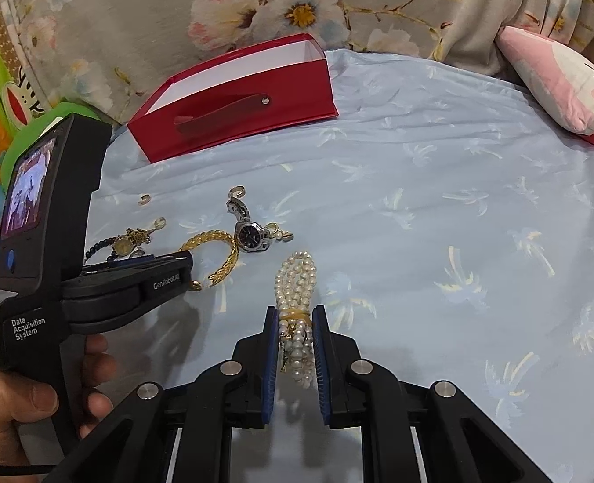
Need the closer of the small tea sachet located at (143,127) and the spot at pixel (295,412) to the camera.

not found

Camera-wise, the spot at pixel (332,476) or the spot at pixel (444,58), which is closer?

spot at pixel (332,476)

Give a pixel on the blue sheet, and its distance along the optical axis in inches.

(448,182), 9.4 in

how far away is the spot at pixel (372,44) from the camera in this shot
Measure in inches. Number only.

20.0

